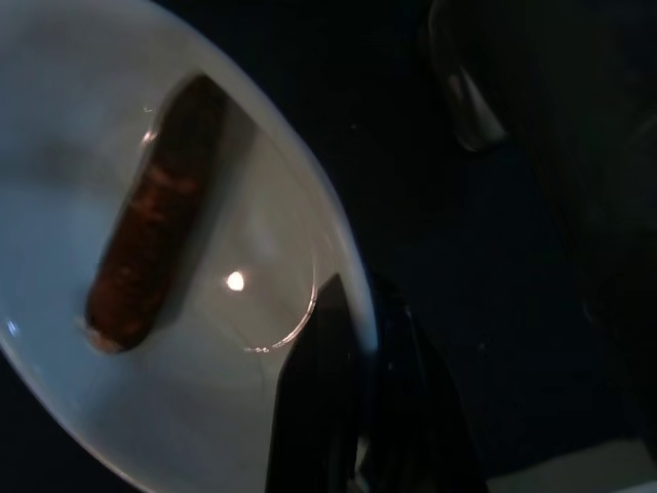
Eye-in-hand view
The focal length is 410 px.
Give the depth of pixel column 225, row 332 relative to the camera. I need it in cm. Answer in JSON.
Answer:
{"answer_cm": 14.6}
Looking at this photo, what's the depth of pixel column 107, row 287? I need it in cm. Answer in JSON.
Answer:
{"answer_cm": 13.9}
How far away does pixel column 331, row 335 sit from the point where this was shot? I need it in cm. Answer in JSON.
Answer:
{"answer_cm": 7.5}
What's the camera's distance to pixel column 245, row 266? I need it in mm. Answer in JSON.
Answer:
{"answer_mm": 133}
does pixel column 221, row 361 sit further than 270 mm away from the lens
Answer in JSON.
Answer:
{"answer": false}
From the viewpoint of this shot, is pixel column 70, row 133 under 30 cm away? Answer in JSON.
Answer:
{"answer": true}
